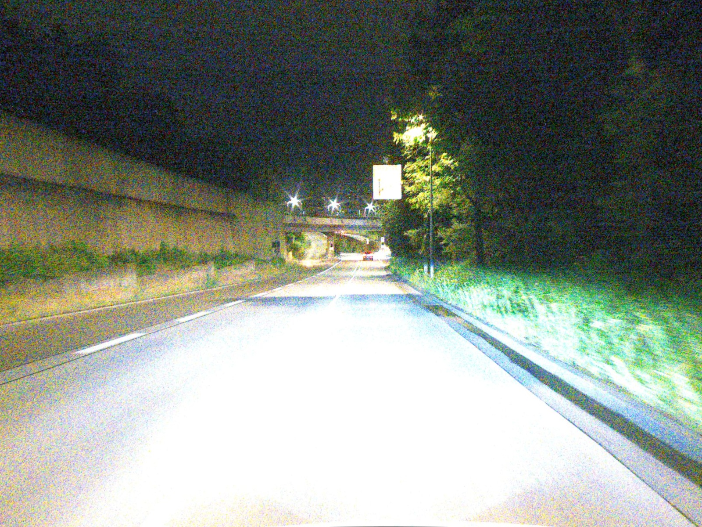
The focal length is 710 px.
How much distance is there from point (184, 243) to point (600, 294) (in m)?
35.4

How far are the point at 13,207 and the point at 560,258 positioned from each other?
17.8 meters

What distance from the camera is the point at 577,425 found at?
6.59 meters

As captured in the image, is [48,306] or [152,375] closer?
[152,375]

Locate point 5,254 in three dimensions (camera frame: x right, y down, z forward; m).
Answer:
(-9.69, -0.23, 20.45)

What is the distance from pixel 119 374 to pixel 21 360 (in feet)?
7.95

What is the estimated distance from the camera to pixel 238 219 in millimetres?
62222

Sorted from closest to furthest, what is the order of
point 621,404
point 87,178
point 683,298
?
point 621,404, point 683,298, point 87,178

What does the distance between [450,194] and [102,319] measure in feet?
70.8

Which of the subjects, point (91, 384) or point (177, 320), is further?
point (177, 320)

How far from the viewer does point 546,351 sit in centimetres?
1068

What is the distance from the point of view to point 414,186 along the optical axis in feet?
157

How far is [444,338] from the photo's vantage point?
14.0 m

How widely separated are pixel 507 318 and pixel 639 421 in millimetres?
6953

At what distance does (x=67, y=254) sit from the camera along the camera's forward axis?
23.6 metres

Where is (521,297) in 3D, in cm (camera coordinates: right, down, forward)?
(469, 90, 1935)

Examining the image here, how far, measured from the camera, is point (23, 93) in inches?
1628

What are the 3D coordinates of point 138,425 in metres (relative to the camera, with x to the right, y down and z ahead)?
(-1.96, 1.43, 6.68)

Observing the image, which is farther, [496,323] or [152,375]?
[496,323]

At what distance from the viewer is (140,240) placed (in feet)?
121

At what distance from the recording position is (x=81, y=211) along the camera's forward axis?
97.3 ft

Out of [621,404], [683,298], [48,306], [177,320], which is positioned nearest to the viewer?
[621,404]

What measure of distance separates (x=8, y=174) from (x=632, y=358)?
71.1 ft
